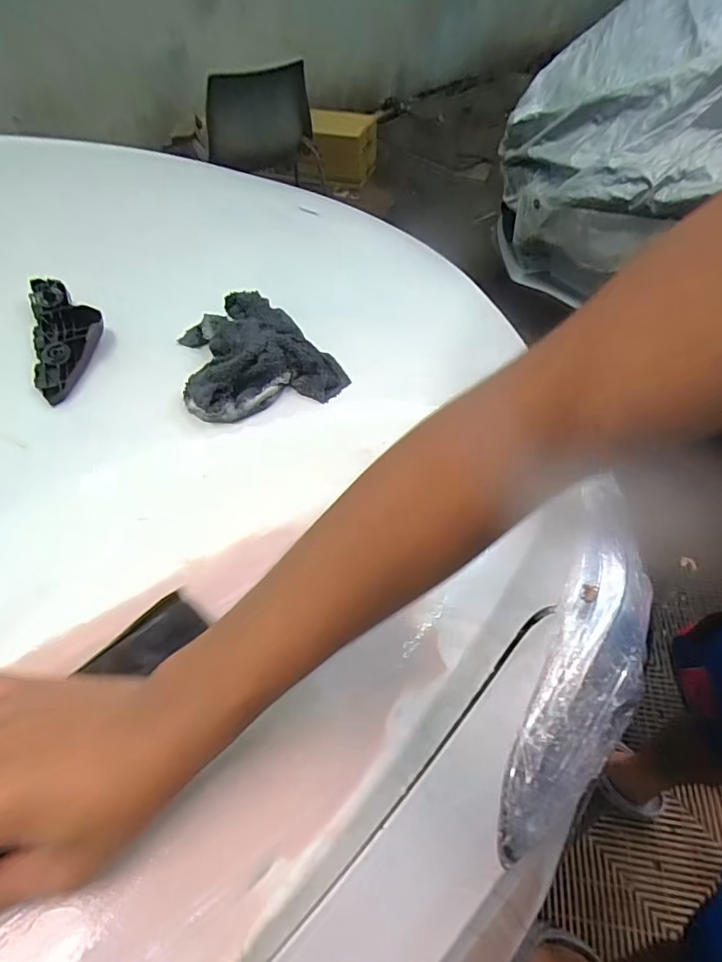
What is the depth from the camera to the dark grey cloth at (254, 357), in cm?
51.0
